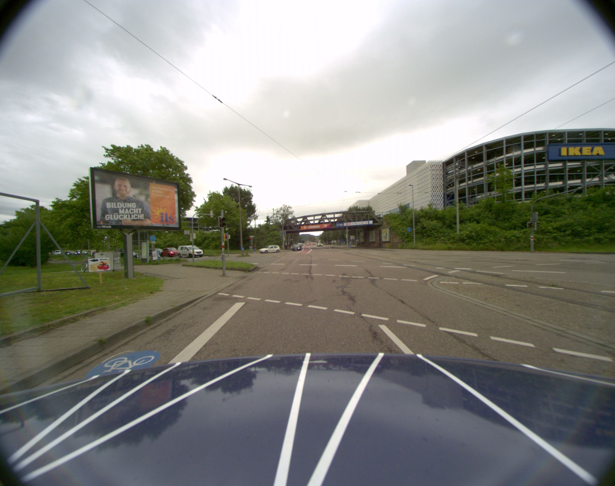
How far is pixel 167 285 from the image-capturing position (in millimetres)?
9549

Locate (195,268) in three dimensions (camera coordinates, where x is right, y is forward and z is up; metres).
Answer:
(-8.56, 16.26, -1.76)

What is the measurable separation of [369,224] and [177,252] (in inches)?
1592

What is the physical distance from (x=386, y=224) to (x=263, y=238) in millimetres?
30963

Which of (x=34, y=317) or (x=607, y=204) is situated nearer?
(x=34, y=317)

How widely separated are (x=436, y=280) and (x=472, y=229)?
25445mm

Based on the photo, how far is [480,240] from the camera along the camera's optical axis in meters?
27.3

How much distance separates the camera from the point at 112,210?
34.2 ft

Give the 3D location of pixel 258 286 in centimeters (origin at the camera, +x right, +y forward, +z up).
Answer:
(-213, 909, -171)

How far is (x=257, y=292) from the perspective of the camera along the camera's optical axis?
784cm

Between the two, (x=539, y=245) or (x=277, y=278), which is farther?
(x=539, y=245)

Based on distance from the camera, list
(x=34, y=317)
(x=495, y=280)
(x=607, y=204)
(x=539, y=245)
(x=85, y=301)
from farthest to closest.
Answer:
(x=607, y=204) > (x=539, y=245) > (x=495, y=280) > (x=85, y=301) > (x=34, y=317)

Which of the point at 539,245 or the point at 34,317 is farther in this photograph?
the point at 539,245

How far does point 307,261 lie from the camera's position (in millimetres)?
19169

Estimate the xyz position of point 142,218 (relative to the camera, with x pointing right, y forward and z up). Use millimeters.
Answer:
(-8726, 11352, 1425)

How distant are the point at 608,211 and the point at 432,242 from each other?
17187mm

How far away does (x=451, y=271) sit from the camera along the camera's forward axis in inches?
425

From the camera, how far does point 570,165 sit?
56.6m

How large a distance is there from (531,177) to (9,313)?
106m

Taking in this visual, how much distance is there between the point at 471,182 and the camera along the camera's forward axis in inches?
3015

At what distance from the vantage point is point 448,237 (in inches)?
1210

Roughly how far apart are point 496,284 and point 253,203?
61888 millimetres

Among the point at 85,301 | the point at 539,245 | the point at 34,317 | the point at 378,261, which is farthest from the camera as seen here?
the point at 539,245
